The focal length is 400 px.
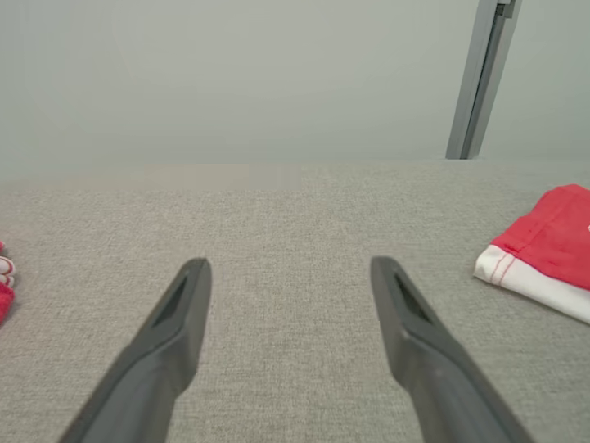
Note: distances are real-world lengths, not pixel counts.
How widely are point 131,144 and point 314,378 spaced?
60.3 centimetres

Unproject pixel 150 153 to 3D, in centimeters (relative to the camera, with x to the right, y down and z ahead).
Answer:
(-24.5, -11.6, 69.3)

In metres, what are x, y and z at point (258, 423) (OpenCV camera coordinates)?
(-0.016, 0.090, 0.175)

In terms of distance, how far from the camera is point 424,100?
0.669 meters

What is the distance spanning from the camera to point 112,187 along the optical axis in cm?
36.9

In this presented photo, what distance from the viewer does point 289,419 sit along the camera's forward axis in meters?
0.176

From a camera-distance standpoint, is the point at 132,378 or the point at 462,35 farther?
the point at 462,35

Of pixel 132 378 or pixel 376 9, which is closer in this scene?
pixel 132 378

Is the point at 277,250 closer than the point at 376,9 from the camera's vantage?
Yes

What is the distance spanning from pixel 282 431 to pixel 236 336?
59mm

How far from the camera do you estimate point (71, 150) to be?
0.682 metres

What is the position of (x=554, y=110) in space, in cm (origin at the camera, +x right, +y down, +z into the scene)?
(45.1, -19.4, 68.9)

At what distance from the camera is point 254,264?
10.40 inches

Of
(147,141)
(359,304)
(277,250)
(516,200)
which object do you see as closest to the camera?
(359,304)

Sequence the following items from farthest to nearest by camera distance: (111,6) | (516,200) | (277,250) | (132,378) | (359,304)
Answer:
1. (111,6)
2. (516,200)
3. (277,250)
4. (359,304)
5. (132,378)

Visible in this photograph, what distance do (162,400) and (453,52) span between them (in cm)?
69.2

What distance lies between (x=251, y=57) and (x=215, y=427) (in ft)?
1.843

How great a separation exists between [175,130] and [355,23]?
1.078 feet

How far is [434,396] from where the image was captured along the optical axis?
0.068 metres

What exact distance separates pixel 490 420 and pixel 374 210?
26.8 cm

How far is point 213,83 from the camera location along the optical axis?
0.637 metres

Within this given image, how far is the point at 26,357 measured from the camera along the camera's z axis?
0.208m

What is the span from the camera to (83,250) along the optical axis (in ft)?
0.935
